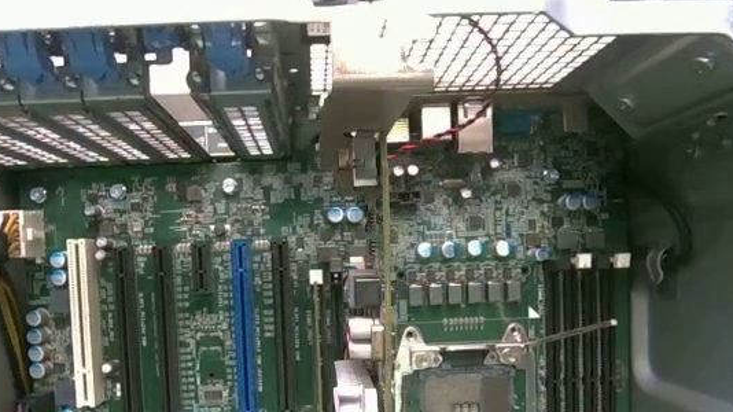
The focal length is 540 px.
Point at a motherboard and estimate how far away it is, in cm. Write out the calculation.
Location: (202, 293)
Edges: (30, 349), (627, 305)
Size in pixels = √((627 − 30)² + (349 − 305)²) = 599 px
Physical size ≈ 31.5 cm
Distance = focal length × physical size / size in pixels = 540 × 31.5 / 599 = 28.4 cm
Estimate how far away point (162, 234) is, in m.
0.283
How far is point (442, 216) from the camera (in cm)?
28.5
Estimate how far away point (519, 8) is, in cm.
13.6
